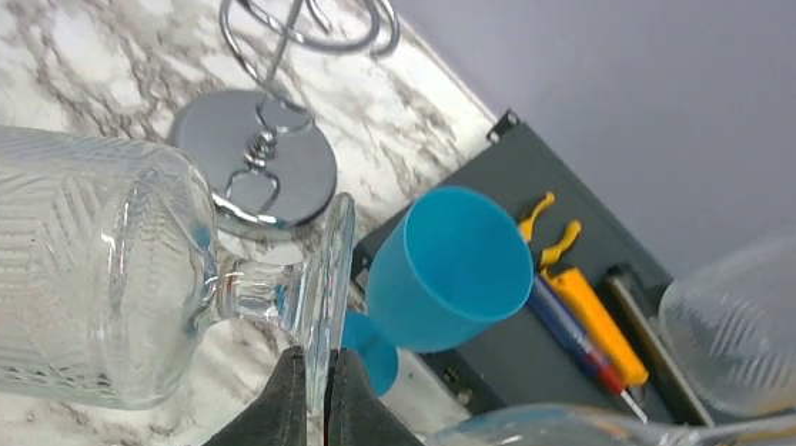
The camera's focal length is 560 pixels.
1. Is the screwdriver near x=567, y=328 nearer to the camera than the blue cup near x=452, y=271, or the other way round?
blue cup
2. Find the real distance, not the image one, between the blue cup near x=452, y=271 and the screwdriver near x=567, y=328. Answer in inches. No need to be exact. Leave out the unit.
6
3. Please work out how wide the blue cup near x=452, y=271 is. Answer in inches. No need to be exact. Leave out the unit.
4
